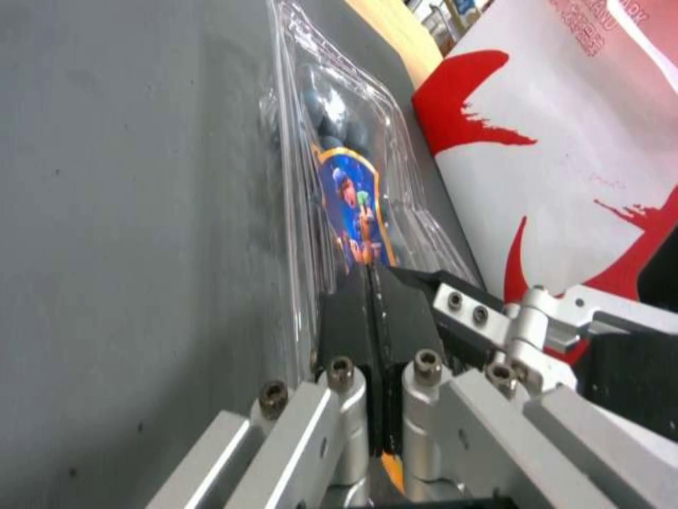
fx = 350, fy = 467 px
Prompt: Check which of the spot at column 90, row 44 and the spot at column 337, row 213 is farther from the camera.
Response: the spot at column 337, row 213

Prompt: Check which of the spot at column 51, row 286 and the spot at column 599, row 61 is farther from the camera.
Response: the spot at column 599, row 61

Prompt: Check which of the spot at column 85, row 346 and the spot at column 479, row 355 is farther from the camera.
Response: the spot at column 479, row 355

Prompt: I need to know if the spot at column 274, row 311 is closer than 21 centimetres to the camera. True or false?
Response: true

